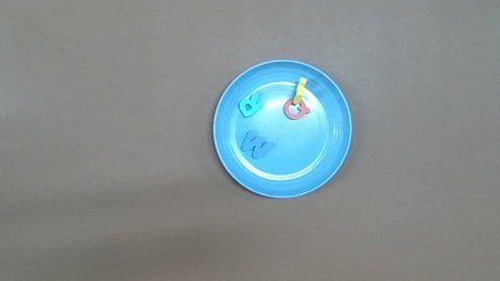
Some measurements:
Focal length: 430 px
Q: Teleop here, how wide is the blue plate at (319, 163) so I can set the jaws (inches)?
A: Something like 7.8 in.
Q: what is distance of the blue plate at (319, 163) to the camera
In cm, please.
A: Somewhere near 62.9 cm.
